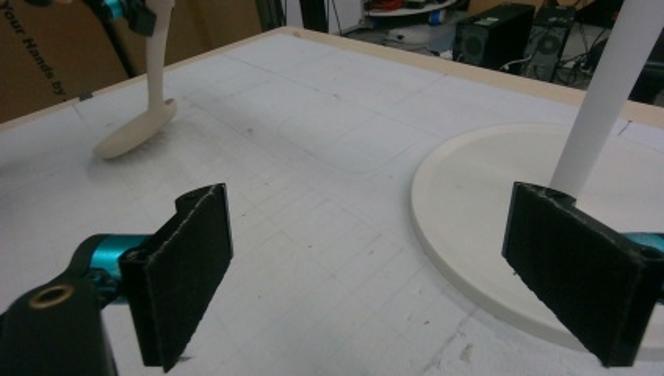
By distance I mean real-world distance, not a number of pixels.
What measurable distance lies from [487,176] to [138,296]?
0.825ft

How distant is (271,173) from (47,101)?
1640 mm

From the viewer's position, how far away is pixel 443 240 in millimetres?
215

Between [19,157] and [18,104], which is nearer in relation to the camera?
[19,157]

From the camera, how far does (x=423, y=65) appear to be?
19.20 inches

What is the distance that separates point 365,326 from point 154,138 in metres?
0.343

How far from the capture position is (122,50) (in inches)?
58.80

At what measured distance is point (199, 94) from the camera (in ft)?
1.600

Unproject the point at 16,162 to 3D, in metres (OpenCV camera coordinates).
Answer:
(-0.373, -0.032, 0.400)

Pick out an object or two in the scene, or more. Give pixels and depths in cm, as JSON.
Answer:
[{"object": "spoon", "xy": [141, 126], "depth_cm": 38.7}]

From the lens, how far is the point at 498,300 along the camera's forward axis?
181 mm

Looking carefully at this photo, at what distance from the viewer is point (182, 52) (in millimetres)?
1684

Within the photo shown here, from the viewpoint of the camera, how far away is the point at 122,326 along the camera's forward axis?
0.212m

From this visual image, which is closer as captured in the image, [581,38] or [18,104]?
[18,104]

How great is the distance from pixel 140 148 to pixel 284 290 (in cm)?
28.0

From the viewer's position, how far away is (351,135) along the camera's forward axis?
0.353 metres

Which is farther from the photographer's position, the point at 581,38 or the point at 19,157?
the point at 581,38

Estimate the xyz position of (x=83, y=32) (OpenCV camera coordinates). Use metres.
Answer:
(-1.032, -0.655, 1.409)
